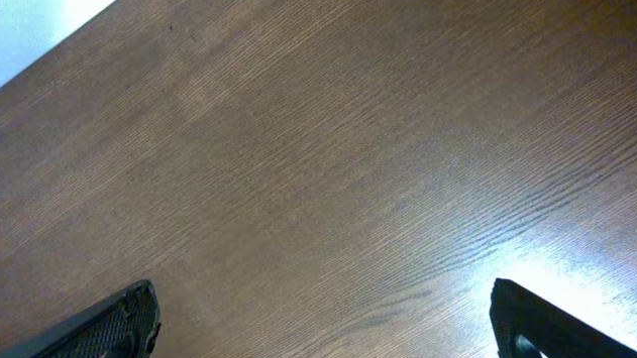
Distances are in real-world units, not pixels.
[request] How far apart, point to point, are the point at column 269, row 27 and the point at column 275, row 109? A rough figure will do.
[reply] ~8 cm
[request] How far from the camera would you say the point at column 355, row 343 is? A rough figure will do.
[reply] I'd estimate 33 cm.
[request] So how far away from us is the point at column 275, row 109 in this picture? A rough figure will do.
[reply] Estimated at 32 cm.
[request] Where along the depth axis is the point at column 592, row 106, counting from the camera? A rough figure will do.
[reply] The depth is 31 cm.
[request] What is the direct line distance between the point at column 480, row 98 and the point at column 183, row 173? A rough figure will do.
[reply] 30 cm
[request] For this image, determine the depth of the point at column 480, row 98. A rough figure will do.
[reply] I'd estimate 31 cm.
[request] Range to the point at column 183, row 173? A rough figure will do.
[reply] Roughly 33 cm.
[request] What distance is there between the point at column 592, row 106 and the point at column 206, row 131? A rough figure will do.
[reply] Around 37 cm.
